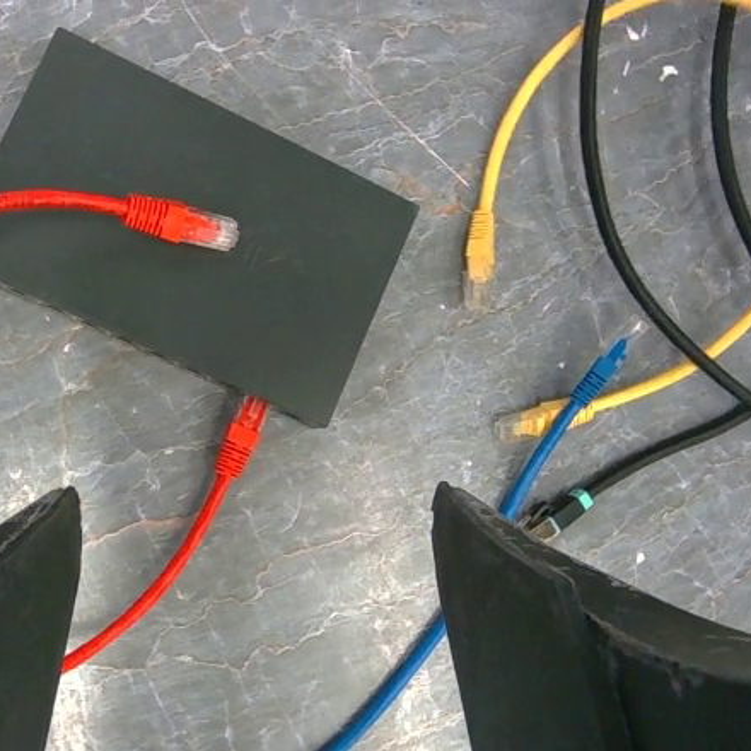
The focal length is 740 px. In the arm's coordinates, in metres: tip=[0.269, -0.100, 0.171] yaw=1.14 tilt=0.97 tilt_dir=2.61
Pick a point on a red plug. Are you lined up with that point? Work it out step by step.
Red plug: pixel (163, 217)
Going straight down, the gripper lands at: (204, 488)
Offset right in the image ≈ -0.020 m
Offset up in the image ≈ 0.100 m
Image right, in the arm's axes = (cos(yaw), sin(yaw)) = (cos(1.14), sin(1.14)) = (0.418, 0.909)
Image up, in the arm's axes = (-sin(yaw), cos(yaw)) = (-0.909, 0.418)
Move = offset right × image right + offset up × image up = -0.020 × (0.418, 0.909) + 0.100 × (-0.909, 0.418) = (-0.099, 0.024) m
Goal = tip + move = (0.269, -0.100) + (-0.099, 0.024) = (0.170, -0.076) m
Length of the move = √((-0.099)² + 0.024²) = 0.102 m
Lined up (within 0.02 m)? 0.102 ≥ 0.02, so no
